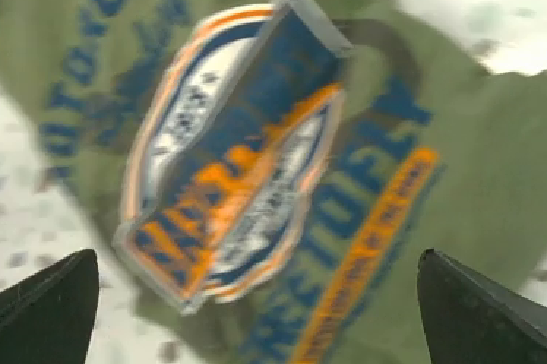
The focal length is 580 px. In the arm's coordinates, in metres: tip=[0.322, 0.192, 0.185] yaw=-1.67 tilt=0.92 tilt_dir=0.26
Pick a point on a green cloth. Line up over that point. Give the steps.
Green cloth: at (271, 158)
Going straight down, the gripper lands at: (373, 228)
Gap right in the picture ≈ -0.052 m
Gap up in the picture ≈ 0.032 m
Picture right, in the arm's axes = (cos(yaw), sin(yaw)) = (cos(-1.67), sin(-1.67)) = (-0.099, -0.995)
Picture up, in the arm's axes = (-sin(yaw), cos(yaw)) = (0.995, -0.099)
Move = gap right × picture right + gap up × picture up = -0.052 × (-0.099, -0.995) + 0.032 × (0.995, -0.099) = (0.037, 0.049) m
Goal = tip + move = (0.322, 0.192) + (0.037, 0.049) = (0.359, 0.241) m
Length of the move = √(0.037² + 0.049²) = 0.061 m
Lined up already (within 0.02 m)? 0.061 ≥ 0.02, so no
